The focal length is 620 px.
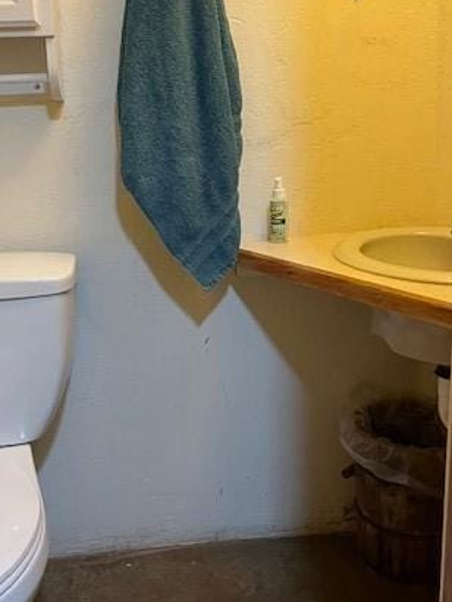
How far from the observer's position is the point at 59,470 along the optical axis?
1609 millimetres

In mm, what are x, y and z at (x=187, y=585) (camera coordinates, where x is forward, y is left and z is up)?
(1611, 100, -704)

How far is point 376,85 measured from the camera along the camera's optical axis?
58.4 inches

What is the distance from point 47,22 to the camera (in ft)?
3.82

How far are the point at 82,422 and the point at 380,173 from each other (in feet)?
3.21

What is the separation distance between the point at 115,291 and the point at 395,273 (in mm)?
680

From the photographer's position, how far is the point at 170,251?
1366mm

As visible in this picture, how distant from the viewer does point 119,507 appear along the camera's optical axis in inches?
65.7

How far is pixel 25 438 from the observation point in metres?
1.37

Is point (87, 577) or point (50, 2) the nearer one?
point (50, 2)

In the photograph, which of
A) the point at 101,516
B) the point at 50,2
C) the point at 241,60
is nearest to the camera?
the point at 50,2

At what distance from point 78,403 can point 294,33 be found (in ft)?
3.41

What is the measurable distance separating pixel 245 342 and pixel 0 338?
0.61 metres

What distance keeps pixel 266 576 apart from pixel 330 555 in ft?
0.63

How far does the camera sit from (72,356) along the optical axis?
143 cm

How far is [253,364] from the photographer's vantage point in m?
1.63

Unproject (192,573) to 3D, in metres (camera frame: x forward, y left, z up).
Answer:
(1.65, 0.09, -0.69)

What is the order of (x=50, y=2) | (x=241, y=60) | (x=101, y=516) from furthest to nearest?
(x=101, y=516)
(x=241, y=60)
(x=50, y=2)

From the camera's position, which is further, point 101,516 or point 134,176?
point 101,516

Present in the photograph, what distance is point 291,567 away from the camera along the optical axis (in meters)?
1.68

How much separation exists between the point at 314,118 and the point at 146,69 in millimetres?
449

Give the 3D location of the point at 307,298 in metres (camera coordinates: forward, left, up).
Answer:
(1.60, -0.21, 0.01)
